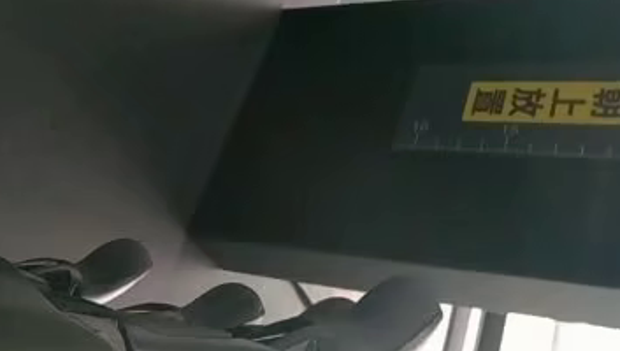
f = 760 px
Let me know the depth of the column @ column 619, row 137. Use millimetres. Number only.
299

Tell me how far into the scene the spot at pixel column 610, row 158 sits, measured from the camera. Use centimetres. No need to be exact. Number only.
30

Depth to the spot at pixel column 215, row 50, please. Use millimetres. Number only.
376

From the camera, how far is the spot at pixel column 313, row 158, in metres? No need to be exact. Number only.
0.36

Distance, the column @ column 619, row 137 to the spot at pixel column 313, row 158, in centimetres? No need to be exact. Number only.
13

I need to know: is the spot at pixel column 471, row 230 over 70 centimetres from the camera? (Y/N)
N.

